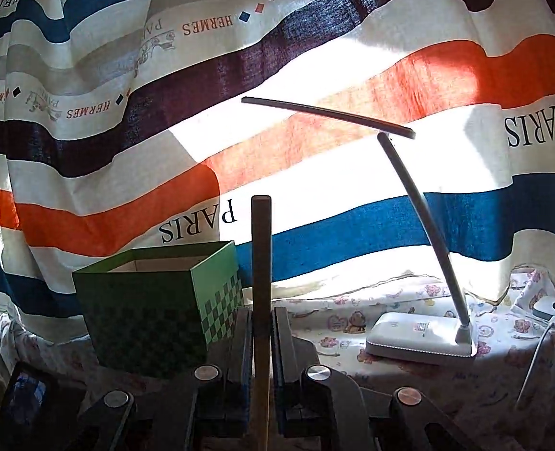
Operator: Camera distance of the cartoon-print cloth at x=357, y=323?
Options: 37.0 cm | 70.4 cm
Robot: 37.0 cm
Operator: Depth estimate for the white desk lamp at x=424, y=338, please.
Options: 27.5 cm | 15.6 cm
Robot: 27.5 cm
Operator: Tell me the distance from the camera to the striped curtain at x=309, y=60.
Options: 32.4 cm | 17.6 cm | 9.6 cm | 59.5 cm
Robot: 32.4 cm
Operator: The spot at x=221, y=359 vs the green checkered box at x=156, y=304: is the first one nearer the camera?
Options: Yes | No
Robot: Yes
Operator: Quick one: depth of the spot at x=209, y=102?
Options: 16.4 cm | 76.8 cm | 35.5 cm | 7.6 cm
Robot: 35.5 cm
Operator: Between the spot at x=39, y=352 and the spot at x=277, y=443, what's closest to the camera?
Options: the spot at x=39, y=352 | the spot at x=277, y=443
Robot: the spot at x=277, y=443
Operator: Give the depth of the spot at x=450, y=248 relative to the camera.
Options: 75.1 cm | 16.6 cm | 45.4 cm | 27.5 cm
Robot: 27.5 cm
